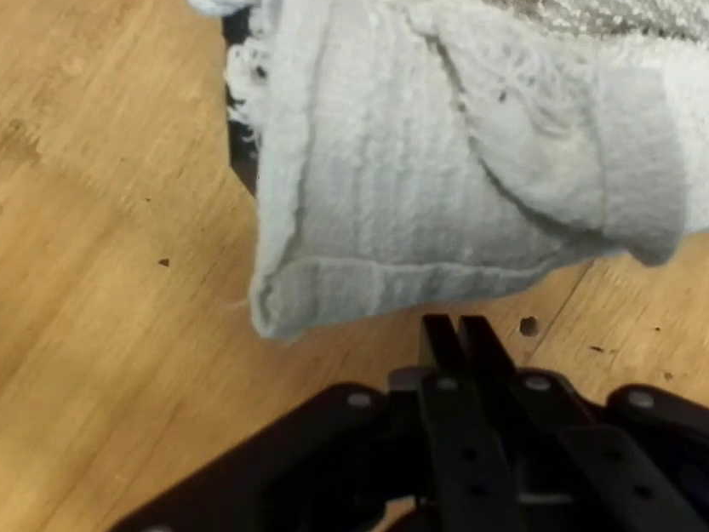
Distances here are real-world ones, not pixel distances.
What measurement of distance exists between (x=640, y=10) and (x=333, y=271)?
94 mm

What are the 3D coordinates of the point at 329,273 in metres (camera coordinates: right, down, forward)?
(-0.005, 0.002, 0.131)

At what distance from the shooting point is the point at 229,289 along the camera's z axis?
0.906 feet

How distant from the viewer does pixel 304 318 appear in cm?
13.2

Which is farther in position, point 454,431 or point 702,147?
point 702,147

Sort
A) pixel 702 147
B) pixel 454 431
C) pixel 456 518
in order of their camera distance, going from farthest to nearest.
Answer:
pixel 702 147 > pixel 454 431 > pixel 456 518

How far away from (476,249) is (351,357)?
160mm

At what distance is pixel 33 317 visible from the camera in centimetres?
26.9

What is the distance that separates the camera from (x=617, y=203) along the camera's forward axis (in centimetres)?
12.0

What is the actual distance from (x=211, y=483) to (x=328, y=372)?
7.32 inches

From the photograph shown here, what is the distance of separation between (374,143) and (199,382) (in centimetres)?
18.9

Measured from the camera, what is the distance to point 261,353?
0.278m

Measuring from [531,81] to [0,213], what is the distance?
237 millimetres

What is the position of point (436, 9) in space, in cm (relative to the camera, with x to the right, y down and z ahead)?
(1.6, -5.0, 12.3)

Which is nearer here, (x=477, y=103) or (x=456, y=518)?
(x=456, y=518)

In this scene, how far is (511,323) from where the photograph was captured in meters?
0.289

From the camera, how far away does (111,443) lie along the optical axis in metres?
0.273

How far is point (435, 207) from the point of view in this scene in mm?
124

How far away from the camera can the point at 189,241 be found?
274mm

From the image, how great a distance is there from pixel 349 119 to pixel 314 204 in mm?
18

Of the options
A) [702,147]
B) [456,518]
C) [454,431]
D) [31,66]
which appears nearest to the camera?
[456,518]

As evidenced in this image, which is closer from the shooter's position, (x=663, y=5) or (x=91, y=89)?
(x=663, y=5)

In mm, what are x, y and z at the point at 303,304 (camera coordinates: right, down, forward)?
(-11, 8, 130)
